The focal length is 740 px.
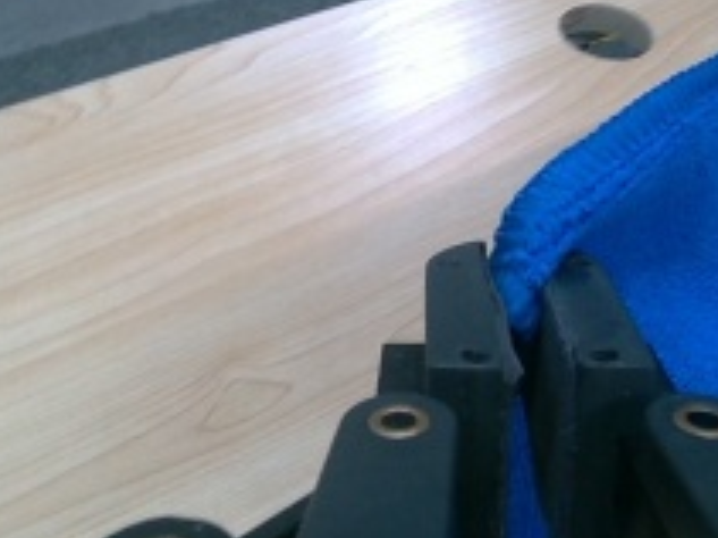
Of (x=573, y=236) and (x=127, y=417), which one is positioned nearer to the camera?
(x=573, y=236)

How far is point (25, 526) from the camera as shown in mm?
225

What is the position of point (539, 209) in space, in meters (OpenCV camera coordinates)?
(0.028, -0.009, 0.112)

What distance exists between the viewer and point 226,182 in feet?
1.017

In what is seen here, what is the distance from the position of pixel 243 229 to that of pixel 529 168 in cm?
12.3

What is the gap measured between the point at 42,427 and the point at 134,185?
0.106 meters

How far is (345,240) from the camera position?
0.949 feet

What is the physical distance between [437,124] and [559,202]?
222 millimetres

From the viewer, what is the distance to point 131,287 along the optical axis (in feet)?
0.910

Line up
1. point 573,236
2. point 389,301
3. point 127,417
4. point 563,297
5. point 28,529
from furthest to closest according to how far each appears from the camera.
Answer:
point 389,301 > point 127,417 > point 28,529 > point 573,236 > point 563,297

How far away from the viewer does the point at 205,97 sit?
1.122ft

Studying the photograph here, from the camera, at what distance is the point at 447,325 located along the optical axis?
0.285ft

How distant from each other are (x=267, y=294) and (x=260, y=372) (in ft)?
0.106

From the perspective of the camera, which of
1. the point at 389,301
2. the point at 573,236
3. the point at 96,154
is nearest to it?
the point at 573,236

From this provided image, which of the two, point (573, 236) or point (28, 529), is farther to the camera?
point (28, 529)

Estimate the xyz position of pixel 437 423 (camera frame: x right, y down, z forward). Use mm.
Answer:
(8, 15, 72)

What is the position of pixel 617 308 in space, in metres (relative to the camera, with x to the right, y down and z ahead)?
(0.032, 0.005, 0.088)

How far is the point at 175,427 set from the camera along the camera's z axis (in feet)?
0.797

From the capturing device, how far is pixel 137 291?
0.276 metres

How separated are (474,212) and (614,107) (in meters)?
0.098

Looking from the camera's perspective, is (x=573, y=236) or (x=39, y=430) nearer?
(x=573, y=236)

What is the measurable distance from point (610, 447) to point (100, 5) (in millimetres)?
1490

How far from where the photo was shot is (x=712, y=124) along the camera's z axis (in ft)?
0.543
